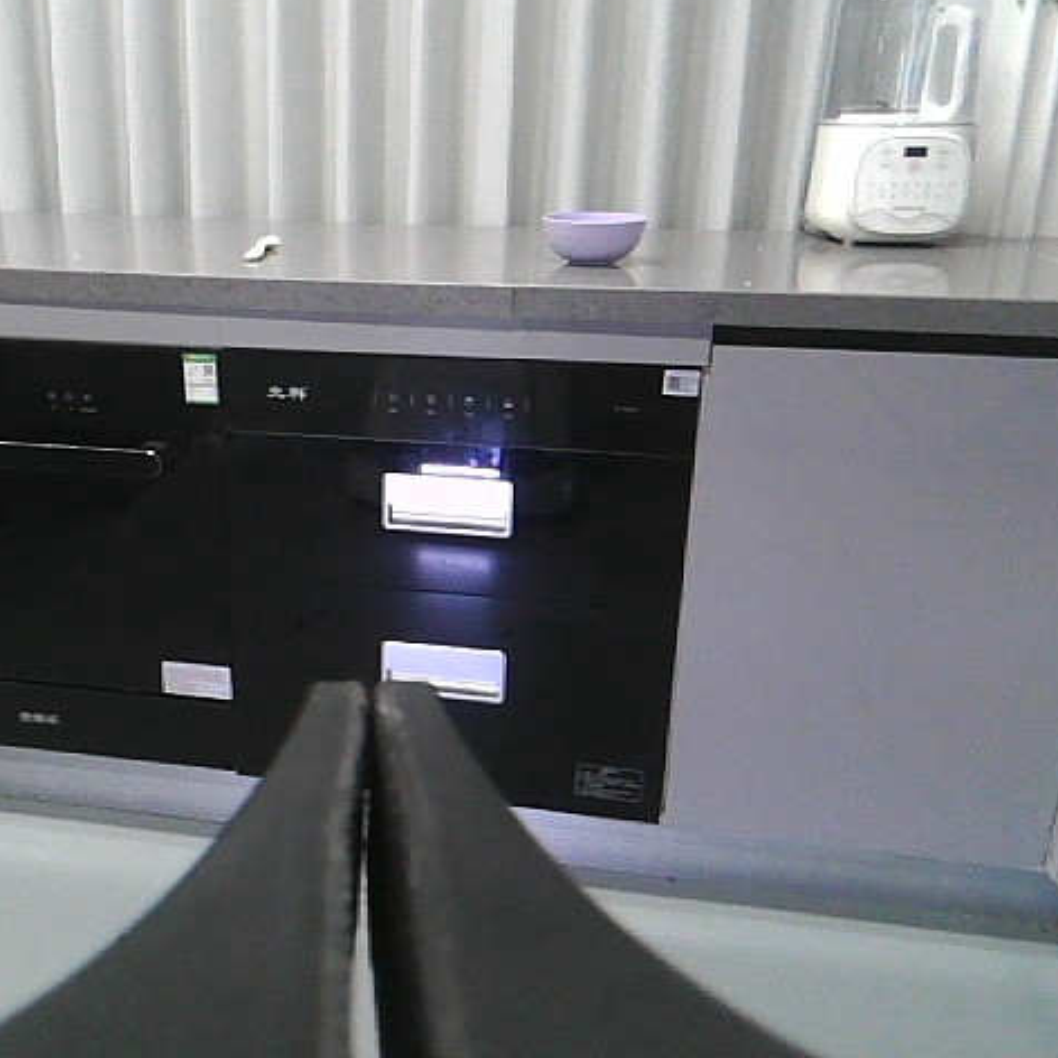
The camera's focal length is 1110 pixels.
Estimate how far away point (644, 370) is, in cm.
127.3
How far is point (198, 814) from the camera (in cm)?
165.0
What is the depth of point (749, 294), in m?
1.222
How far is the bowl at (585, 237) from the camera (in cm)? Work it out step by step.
Actual size ≈ 11.2 cm
Endpoints: (548, 237), (639, 237)
Apparent size = 639 − 548 = 91 px
Distance = focal length × actual size / apparent size = 1110 × 11.2 / 91 = 136.6 cm
